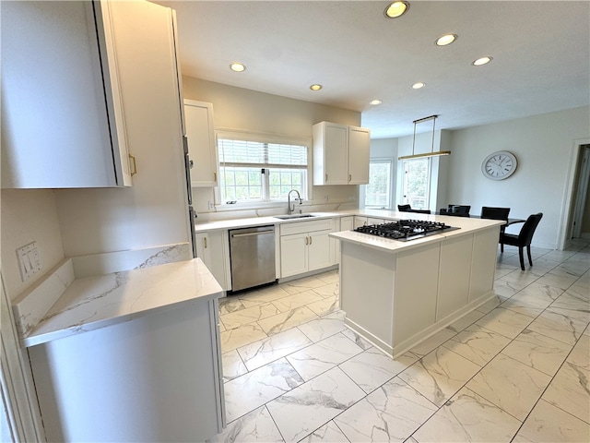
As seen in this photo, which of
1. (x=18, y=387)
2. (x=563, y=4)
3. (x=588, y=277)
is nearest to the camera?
(x=18, y=387)

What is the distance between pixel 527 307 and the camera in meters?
2.58

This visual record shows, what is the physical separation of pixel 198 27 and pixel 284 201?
2284mm

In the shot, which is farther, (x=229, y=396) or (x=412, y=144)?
(x=412, y=144)

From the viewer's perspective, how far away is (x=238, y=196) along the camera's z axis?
135 inches

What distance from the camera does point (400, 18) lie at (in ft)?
6.28

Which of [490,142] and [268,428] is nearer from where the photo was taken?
[268,428]

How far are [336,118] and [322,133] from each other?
0.64 m

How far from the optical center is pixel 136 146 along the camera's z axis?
4.39ft

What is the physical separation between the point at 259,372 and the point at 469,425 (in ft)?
4.25

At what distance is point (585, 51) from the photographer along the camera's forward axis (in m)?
2.40

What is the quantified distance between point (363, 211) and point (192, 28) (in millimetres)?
3142

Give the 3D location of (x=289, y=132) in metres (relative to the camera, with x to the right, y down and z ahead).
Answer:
(-0.09, -1.35, 3.68)

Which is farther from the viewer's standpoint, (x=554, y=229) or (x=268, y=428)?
(x=554, y=229)

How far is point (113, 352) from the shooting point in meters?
0.95

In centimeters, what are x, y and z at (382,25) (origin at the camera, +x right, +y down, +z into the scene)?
(71, -161, 199)

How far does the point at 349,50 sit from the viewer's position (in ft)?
7.72

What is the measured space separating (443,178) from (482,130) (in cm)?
127

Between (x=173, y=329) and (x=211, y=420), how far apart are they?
539mm

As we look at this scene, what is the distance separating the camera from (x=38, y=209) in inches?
42.7

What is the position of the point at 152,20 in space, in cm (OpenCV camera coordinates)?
(-77, -108, 131)

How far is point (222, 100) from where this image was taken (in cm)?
313

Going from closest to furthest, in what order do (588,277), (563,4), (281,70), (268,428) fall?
(268,428) → (563,4) → (281,70) → (588,277)
